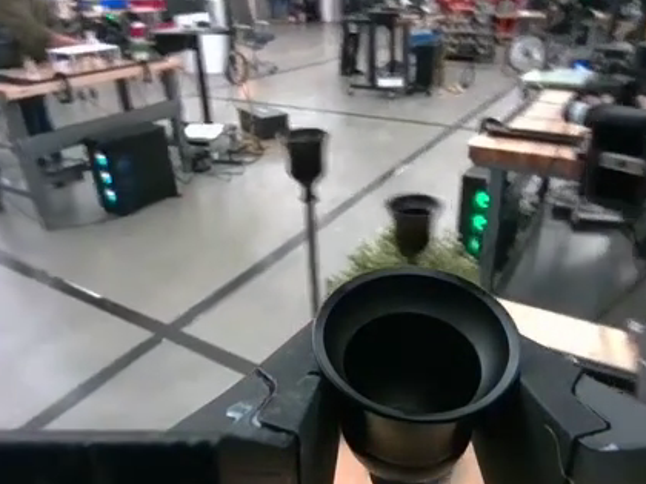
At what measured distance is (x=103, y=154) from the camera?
3082 millimetres

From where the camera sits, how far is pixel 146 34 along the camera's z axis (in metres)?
3.700

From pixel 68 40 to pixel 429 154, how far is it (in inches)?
108.08

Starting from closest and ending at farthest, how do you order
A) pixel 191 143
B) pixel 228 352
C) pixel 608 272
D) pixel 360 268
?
pixel 360 268 → pixel 228 352 → pixel 608 272 → pixel 191 143

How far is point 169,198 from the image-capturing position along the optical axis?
139.53 inches

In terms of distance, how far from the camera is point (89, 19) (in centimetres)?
355.6

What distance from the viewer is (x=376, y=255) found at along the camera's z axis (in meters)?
0.564

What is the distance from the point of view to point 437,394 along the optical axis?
0.310 ft

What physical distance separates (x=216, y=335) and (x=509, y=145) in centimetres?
139.3

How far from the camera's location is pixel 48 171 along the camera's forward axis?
3.194m

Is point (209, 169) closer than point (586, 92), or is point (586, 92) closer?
point (586, 92)

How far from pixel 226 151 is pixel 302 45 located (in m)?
3.036

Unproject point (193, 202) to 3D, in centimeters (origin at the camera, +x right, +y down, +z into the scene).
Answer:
(-88.1, -27.0, 347.1)

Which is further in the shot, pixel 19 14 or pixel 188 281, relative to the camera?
pixel 19 14

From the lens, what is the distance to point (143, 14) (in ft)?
12.593

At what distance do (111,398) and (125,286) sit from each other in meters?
0.814

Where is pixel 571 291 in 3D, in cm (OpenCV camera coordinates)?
(116.3, 23.1, 225.2)

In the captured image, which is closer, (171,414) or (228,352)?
(171,414)

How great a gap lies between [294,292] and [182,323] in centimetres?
53.4

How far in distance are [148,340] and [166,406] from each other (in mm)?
432

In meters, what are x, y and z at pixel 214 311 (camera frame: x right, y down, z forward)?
(-0.493, 0.318, 2.311)

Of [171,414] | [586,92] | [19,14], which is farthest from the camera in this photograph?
[19,14]

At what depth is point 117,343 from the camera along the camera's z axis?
213.4 centimetres
